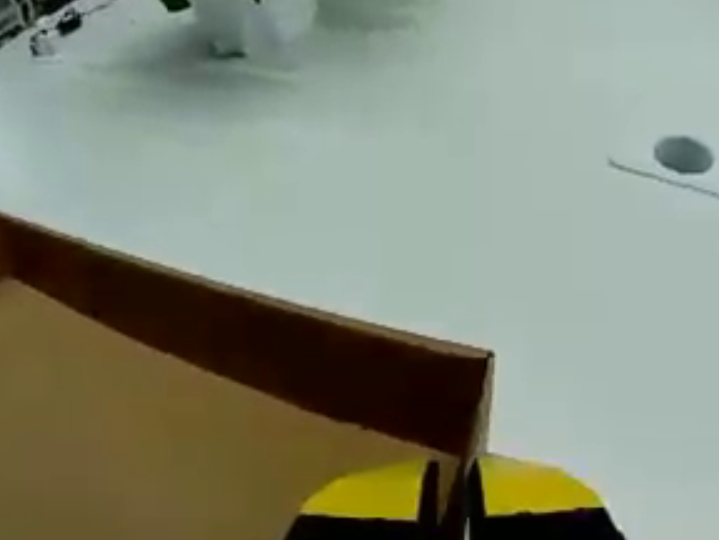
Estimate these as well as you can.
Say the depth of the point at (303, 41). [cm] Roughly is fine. Approximately 56 centimetres.
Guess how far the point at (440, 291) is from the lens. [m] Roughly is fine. Approximately 0.28 metres.
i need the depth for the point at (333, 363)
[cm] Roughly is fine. Approximately 17 centimetres.
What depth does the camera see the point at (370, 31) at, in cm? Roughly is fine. Approximately 55 centimetres.
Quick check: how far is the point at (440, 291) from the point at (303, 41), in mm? Approximately 402 millimetres.
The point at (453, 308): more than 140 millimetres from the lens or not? Yes.
